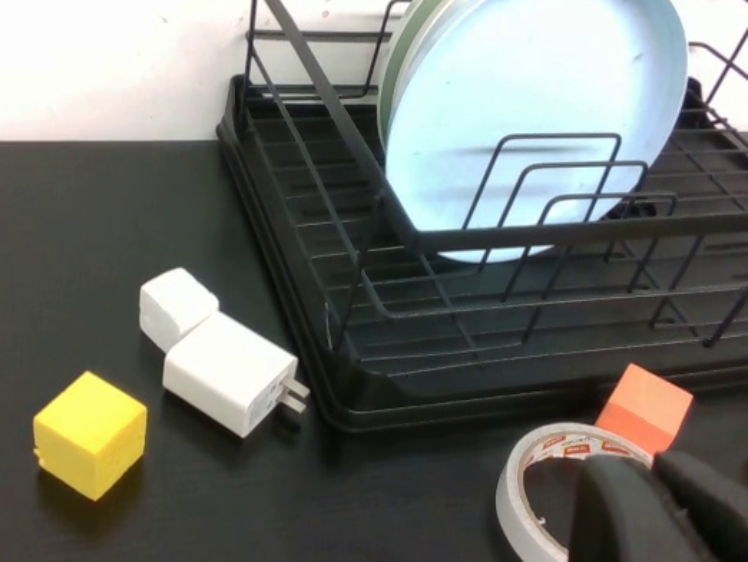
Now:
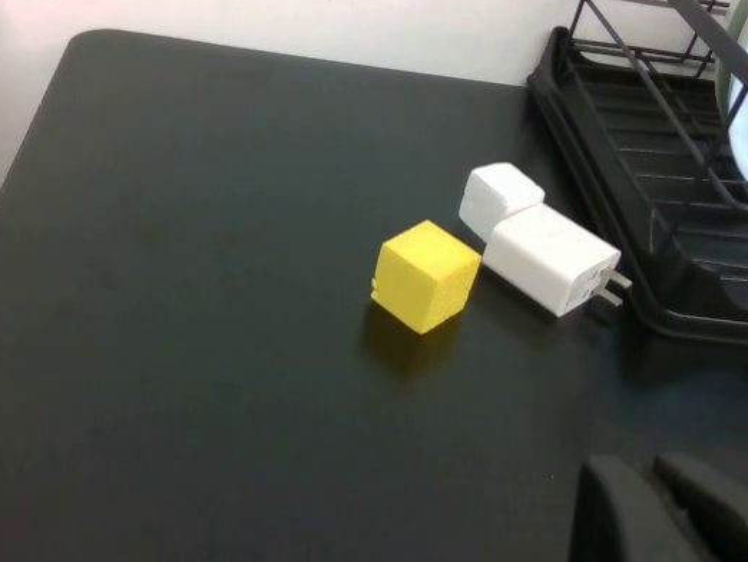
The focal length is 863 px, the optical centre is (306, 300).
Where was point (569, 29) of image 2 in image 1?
[245, 78]
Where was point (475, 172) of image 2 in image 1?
[144, 288]
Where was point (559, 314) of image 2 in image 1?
[244, 435]
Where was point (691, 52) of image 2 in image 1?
[371, 81]
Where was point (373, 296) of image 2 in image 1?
[40, 463]
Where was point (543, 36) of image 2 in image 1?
[224, 83]
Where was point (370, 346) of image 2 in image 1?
[36, 534]
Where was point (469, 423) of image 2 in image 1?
out of view
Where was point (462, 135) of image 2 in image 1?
[145, 217]
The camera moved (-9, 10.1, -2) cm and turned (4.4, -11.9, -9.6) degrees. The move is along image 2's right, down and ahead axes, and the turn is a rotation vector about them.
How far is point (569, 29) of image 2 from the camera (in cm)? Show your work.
In image 1: (245, 78)
Lens distortion: small
Without the rotation = (245, 78) rotated by (-4.4, 11.9, 9.6) degrees = (456, 153)
Disparity in y = 153 - 29 = 124 px
Pixels from centre = 153 - 300 = -147 px
Depth = (focal length × move down - pixels from centre × move ahead) / disparity = (863 × 10.1 - (-147) × (-2)) / 124 = (8716.3 - 294) / 124 = 8422.3 / 124 = 67.9 cm
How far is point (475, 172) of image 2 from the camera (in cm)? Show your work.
In image 1: (144, 288)
Lens distortion: small
Without the rotation = (144, 288) rotated by (-4.4, 11.9, 9.6) degrees = (323, 342)
Disparity in y = 342 - 172 = 170 px
Pixels from centre = 342 - 300 = 42 px
Depth = (focal length × move down - pixels from centre × move ahead) / disparity = (863 × 10.1 - 42 × (-2)) / 170 = (8716.3 - (-84)) / 170 = 8800.3 / 170 = 51.8 cm
